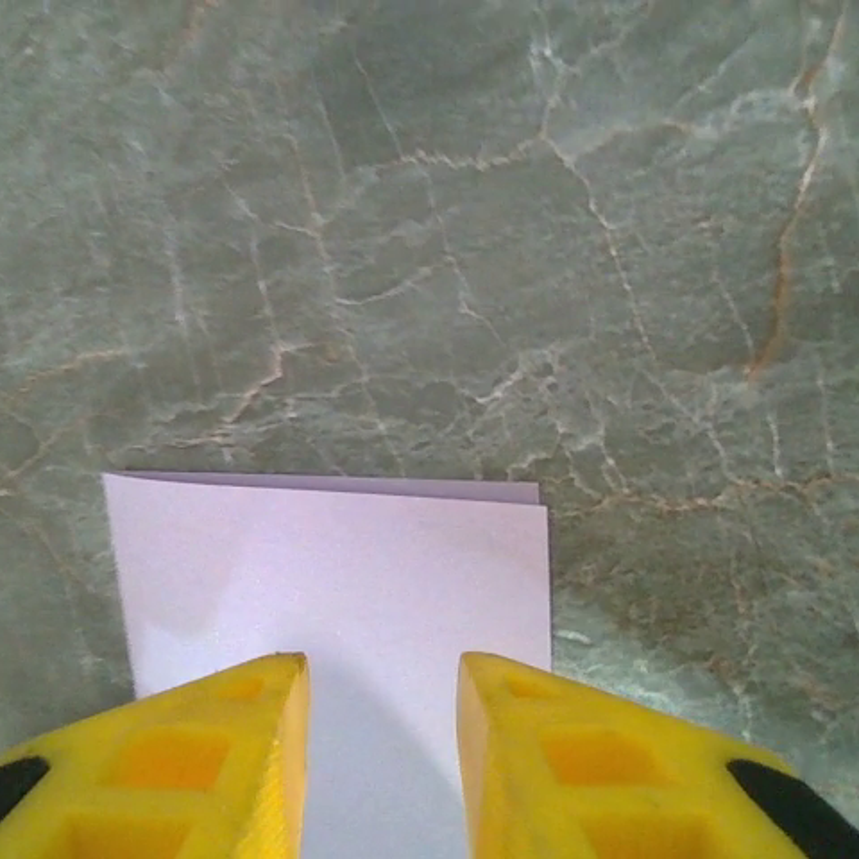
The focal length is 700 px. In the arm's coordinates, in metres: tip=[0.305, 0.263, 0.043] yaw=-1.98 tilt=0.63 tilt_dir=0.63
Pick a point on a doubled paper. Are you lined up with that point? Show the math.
Doubled paper: at (342, 564)
Spot straight below the gripper: (471, 615)
Gap right in the picture ~ -0.026 m
Gap up in the picture ~ 0.004 m
Picture right, in the arm's axes = (cos(yaw), sin(yaw)) = (cos(-1.98), sin(-1.98)) = (-0.398, -0.917)
Picture up, in the arm's axes = (-sin(yaw), cos(yaw)) = (0.917, -0.398)
Move = gap right * picture right + gap up * picture up = -0.026 * (-0.398, -0.917) + 0.004 * (0.917, -0.398) = (0.014, 0.022) m
Goal = tip + move = (0.305, 0.263) + (0.014, 0.022) = (0.319, 0.285) m
Length of the move = sqrt(0.014**2 + 0.022**2) = 0.026 m
Lined up (within 0.02 m)? 0.026 >= 0.02, so no
